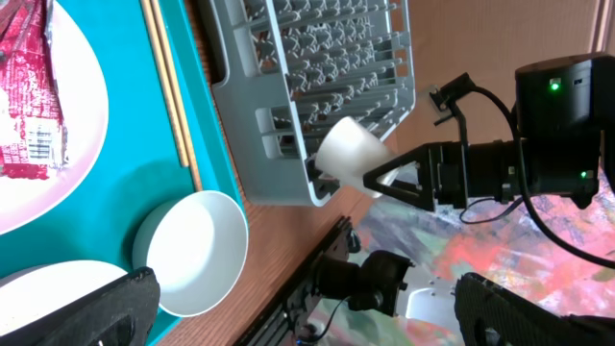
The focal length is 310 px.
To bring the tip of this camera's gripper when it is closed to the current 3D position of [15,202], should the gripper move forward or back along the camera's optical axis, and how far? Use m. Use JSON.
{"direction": "forward", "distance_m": 0.118}

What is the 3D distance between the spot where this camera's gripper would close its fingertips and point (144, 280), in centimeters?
4.6

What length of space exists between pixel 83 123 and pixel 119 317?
0.22 m

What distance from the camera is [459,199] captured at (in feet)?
0.97

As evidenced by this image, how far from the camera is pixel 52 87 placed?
22.3 centimetres

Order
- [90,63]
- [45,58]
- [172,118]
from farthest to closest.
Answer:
[172,118] → [90,63] → [45,58]

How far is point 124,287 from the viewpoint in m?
0.08

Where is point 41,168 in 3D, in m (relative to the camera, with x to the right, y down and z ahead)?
(-0.194, -0.004, 0.224)

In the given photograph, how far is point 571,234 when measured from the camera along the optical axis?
911 millimetres

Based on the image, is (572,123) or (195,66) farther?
(195,66)

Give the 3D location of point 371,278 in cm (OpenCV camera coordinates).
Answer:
(9.0, 14.9, 44.7)

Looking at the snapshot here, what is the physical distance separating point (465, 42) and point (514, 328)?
841 mm

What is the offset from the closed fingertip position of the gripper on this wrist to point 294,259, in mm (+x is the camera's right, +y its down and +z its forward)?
(-22, 108, 419)

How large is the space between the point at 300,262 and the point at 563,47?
2.382 feet

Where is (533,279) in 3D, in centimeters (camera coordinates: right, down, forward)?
(66.0, 30.8, 90.6)

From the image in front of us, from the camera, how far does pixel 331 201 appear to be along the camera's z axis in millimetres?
615

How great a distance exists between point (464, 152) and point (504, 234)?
0.85m

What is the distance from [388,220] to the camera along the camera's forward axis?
3.723ft

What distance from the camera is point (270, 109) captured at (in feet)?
1.13

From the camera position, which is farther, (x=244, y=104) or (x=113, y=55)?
(x=244, y=104)

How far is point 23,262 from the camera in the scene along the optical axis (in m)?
0.22

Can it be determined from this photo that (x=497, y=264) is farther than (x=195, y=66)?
Yes

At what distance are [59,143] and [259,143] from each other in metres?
0.19

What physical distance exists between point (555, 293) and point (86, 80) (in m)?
1.15

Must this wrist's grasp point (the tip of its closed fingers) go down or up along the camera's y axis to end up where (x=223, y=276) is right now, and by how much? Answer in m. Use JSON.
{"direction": "down", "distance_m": 0.078}

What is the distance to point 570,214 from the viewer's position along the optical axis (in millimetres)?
902

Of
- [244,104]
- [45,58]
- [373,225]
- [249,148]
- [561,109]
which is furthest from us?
[373,225]
